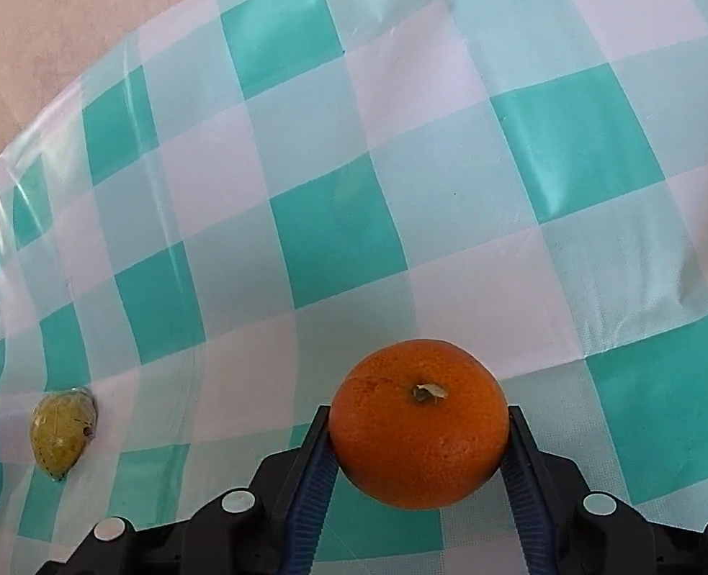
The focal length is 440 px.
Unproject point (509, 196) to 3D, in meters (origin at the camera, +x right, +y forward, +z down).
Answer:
(0.061, 0.166, -0.037)

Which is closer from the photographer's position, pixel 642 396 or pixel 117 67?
pixel 642 396

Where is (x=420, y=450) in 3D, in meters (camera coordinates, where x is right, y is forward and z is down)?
(0.014, 0.090, 0.035)

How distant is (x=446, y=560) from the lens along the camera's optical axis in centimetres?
10.9

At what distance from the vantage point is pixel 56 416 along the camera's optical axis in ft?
0.71

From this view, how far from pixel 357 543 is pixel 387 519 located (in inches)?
0.51

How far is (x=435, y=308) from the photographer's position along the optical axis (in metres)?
0.17

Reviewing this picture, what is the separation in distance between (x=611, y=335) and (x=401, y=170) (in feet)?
0.35

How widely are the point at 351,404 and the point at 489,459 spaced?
1.36 inches

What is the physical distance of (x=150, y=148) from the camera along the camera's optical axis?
0.23 m

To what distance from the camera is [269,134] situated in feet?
0.69

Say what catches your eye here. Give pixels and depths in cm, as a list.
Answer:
- checked tablecloth (560, 149): 15.6 cm
- orange (420, 422): 9.2 cm

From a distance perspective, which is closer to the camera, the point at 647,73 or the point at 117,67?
the point at 647,73

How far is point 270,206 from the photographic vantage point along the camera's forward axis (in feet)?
0.69

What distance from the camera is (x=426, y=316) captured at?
6.79 inches

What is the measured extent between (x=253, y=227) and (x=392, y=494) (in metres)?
0.15

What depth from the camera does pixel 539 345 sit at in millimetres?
145

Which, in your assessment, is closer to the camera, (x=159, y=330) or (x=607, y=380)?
(x=607, y=380)
